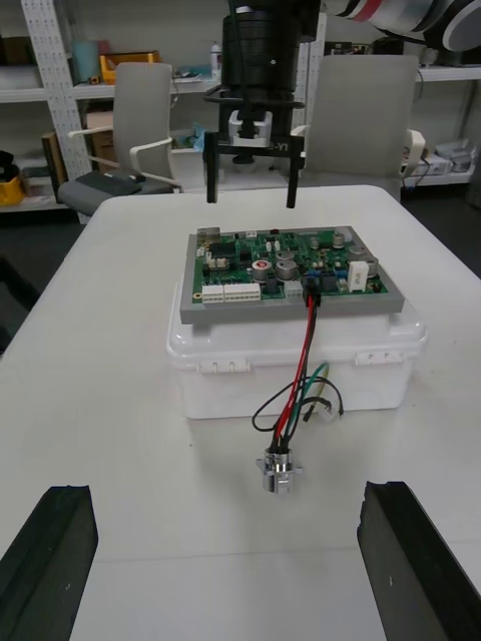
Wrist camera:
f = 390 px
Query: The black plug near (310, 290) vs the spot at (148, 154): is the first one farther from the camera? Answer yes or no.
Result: no
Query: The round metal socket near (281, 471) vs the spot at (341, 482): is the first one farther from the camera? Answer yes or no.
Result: no
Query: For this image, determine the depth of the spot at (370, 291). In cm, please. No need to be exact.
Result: approximately 35 cm
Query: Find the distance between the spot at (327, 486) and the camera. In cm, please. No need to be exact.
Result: approximately 36 cm
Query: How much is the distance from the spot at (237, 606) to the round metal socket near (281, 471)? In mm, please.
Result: approximately 100 mm
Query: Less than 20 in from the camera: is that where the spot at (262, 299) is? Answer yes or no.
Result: yes
